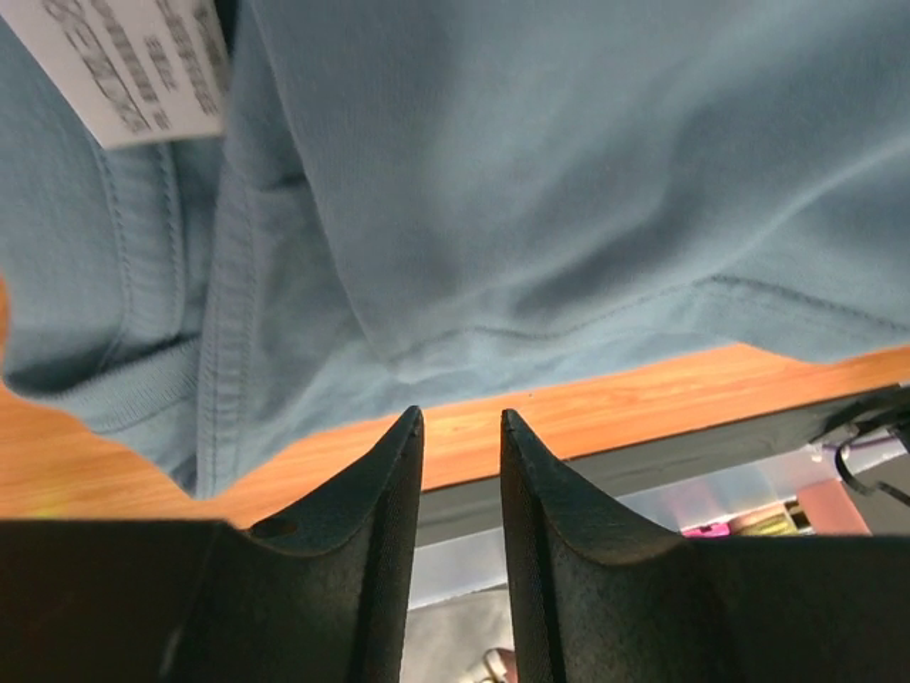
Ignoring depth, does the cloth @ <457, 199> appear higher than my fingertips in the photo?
Yep.

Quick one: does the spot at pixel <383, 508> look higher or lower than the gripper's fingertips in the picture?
Lower.

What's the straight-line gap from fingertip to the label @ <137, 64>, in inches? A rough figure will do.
4 inches.

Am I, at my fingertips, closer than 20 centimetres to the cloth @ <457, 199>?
Yep.

